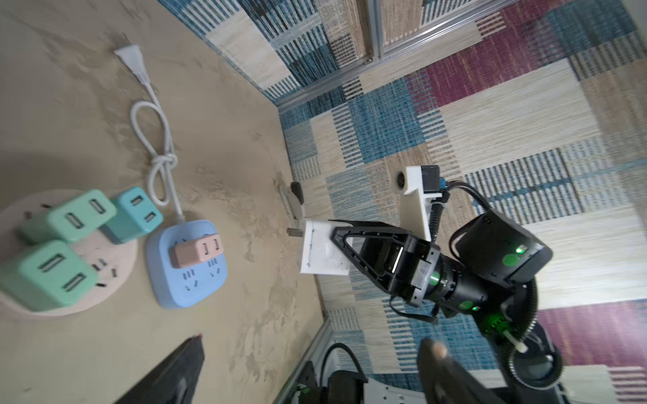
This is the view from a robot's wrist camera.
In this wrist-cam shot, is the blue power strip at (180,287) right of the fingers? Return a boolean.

False

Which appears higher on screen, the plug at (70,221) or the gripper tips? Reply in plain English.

The plug at (70,221) is higher in the 2D image.

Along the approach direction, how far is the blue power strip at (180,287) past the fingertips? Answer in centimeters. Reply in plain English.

Ignoring sideways offset, the blue power strip at (180,287) is ahead of the fingertips along the approach axis by 14.2 cm.

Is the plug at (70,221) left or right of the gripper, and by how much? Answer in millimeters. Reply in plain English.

Centering the tool tip on the plug at (70,221) calls for a sideways translation of 172 mm to the left.

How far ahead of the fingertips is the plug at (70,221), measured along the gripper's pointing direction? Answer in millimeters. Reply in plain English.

The approach-axis offset between the TCP and the plug at (70,221) is 80 mm.

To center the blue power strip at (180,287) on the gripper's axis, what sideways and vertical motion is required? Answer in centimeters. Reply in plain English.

Aligning the claw with the blue power strip at (180,287) in the gripper frame takes 15.7 cm to the left and 13.1 cm down.

